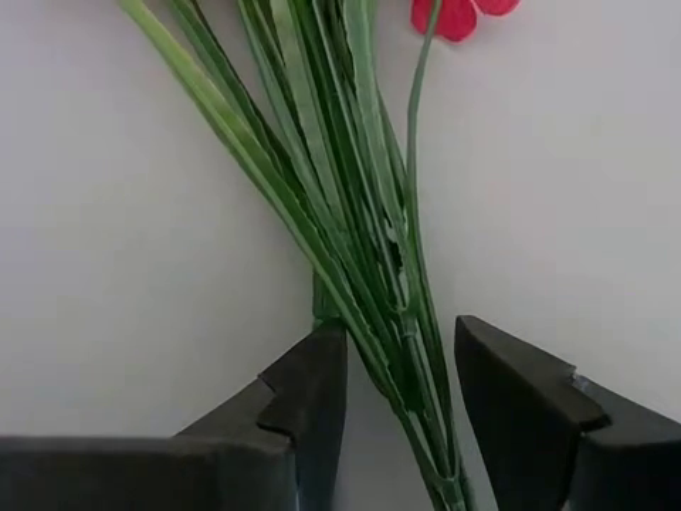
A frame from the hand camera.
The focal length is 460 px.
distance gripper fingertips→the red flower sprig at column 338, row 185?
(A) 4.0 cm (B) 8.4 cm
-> A
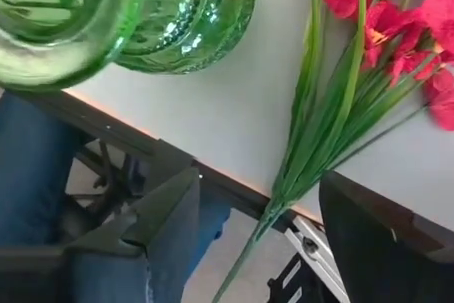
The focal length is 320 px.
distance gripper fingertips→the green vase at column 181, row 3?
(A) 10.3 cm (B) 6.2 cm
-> B
